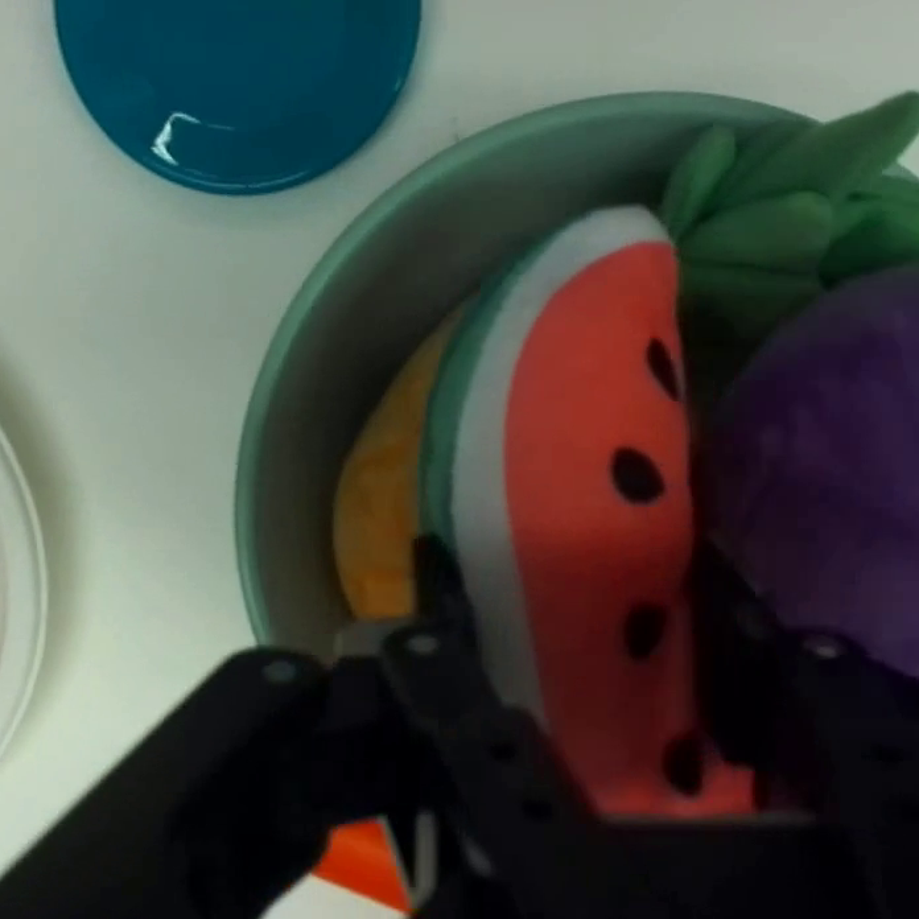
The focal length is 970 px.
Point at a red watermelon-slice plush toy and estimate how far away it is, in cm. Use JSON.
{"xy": [553, 437], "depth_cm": 14.6}
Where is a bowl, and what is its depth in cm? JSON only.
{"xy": [582, 156], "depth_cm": 20.4}
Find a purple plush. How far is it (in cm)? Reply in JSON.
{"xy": [906, 444], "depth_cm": 15.2}
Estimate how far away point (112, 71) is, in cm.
26.5
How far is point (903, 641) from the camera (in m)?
0.155
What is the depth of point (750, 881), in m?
0.088
